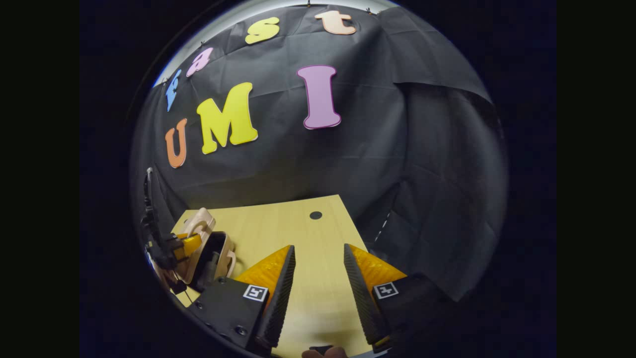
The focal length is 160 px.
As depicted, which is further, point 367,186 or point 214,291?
point 367,186

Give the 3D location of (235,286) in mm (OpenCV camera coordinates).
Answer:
(-46, 59, 69)

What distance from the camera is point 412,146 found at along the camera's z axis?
26.15 inches

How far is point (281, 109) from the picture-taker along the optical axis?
57.7 cm

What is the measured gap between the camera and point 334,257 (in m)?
0.500

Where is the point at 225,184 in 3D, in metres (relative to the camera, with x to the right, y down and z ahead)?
(-0.461, -0.058, 0.733)

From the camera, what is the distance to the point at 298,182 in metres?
0.778

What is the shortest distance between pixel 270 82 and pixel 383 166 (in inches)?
27.63

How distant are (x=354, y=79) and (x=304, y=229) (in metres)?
0.758

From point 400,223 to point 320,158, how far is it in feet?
2.079

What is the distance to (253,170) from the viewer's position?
71.6 centimetres

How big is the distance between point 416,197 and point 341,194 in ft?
1.305

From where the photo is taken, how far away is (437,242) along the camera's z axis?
2.008 ft

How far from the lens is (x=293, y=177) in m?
0.760

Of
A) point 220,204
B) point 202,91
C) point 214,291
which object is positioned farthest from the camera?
point 220,204

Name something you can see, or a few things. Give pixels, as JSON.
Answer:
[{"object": "suitcase lid", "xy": [206, 220]}]

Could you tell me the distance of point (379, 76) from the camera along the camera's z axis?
20.64 inches

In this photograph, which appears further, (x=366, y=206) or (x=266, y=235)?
(x=366, y=206)
